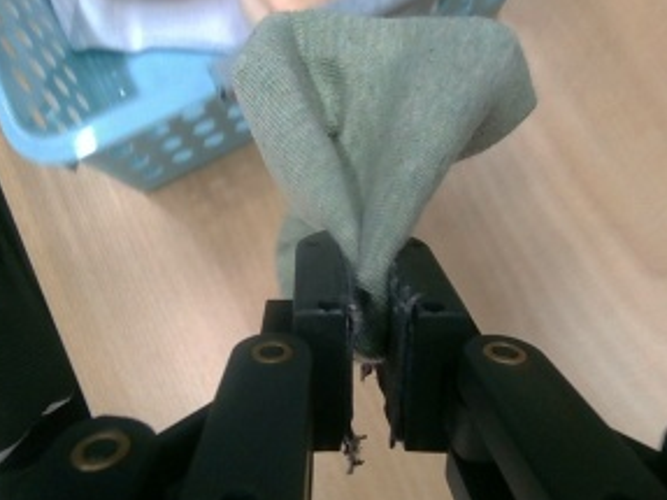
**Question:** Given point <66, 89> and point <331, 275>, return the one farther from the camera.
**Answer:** point <66, 89>

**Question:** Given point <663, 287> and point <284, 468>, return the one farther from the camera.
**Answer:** point <663, 287>

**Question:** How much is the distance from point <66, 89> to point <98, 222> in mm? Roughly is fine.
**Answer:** 61 mm

